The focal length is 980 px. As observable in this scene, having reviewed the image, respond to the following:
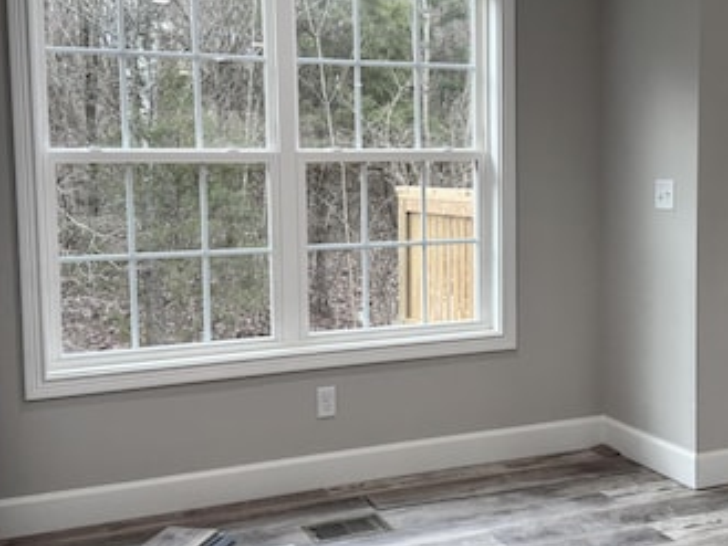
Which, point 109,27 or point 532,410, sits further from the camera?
point 532,410

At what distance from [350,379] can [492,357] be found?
2.08ft

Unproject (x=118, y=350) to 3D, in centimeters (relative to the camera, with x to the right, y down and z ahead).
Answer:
(-90, 28, 369)

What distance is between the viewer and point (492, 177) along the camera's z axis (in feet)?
13.4

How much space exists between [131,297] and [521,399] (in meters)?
1.68

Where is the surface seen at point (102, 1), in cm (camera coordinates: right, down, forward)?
(-93, -98, 355)

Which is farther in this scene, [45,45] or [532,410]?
[532,410]

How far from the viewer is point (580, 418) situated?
4303 millimetres

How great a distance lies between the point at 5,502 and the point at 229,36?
185 cm

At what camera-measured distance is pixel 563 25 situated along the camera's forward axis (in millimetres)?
4087

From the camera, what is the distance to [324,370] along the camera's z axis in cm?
389

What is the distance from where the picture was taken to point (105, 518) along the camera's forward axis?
3625 mm

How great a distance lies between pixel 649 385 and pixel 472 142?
1263 mm

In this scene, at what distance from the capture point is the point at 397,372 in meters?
4.00

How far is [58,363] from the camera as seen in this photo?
11.8ft

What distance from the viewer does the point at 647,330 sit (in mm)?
3995

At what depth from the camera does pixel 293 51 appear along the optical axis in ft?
12.3

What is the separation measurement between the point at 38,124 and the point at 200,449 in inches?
51.8

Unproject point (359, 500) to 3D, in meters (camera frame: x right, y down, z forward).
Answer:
(-0.01, 0.87, 3.77)

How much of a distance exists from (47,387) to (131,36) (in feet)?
4.22

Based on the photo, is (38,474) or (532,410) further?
(532,410)
